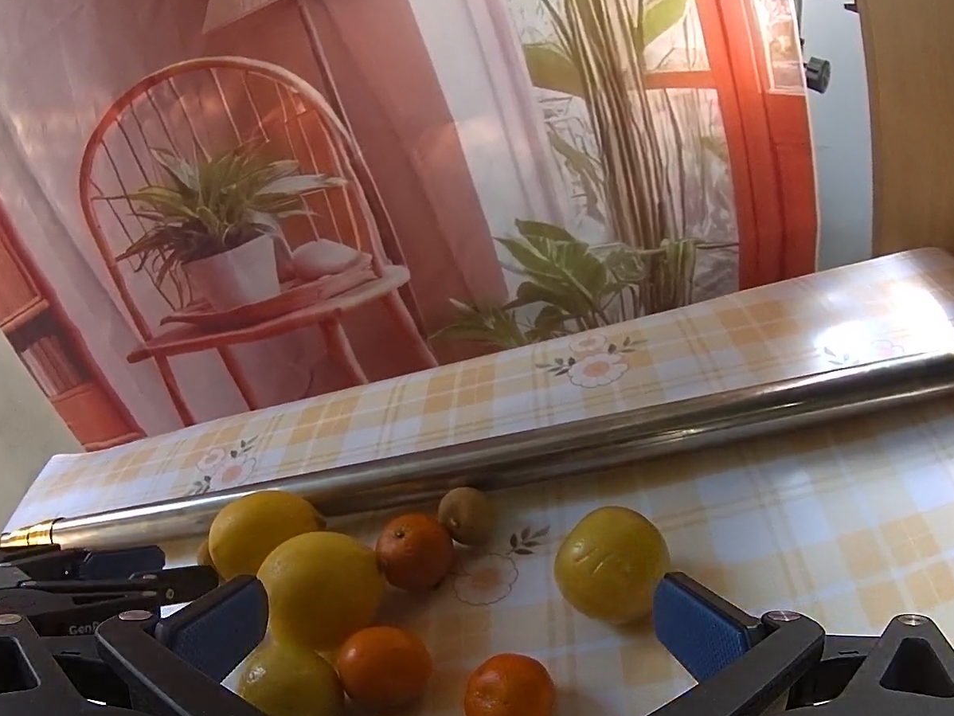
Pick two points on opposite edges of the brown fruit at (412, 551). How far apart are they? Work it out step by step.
Real span ≈ 3.7 cm
Edges: (386, 525), (441, 579)
Span in pixels = √((441 − 386)² + (579 − 525)²) = 77 px
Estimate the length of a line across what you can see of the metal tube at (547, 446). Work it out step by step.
Real span ≈ 2.6 cm
Edges: (544, 427), (554, 478)
Span in pixels = √((554 − 544)² + (478 − 427)²) = 52 px
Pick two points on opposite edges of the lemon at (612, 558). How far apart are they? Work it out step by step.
Real span ≈ 4.6 cm
Edges: (589, 616), (633, 510)
Span in pixels = √((633 − 589)² + (616 − 510)²) = 115 px
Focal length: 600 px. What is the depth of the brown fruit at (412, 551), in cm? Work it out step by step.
Distance from the camera = focal length × real span / span in pixels = 600 × 3.7 / 77 = 28.8 cm
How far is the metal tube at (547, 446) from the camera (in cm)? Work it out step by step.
Distance from the camera = focal length × real span / span in pixels = 600 × 2.6 / 52 = 30.0 cm
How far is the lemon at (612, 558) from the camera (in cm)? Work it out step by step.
Distance from the camera = focal length × real span / span in pixels = 600 × 4.6 / 115 = 24.0 cm
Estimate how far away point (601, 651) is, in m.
0.23
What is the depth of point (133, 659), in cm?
7.2
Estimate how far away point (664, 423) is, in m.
0.28
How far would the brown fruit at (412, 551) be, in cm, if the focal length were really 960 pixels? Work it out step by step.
Distance from the camera = focal length × real span / span in pixels = 960 × 3.7 / 77 = 46.1 cm
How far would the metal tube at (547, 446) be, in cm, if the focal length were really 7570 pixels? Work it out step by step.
Distance from the camera = focal length × real span / span in pixels = 7570 × 2.6 / 52 = 378.5 cm
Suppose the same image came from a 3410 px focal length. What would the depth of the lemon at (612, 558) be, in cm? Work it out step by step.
Distance from the camera = focal length × real span / span in pixels = 3410 × 4.6 / 115 = 136.4 cm
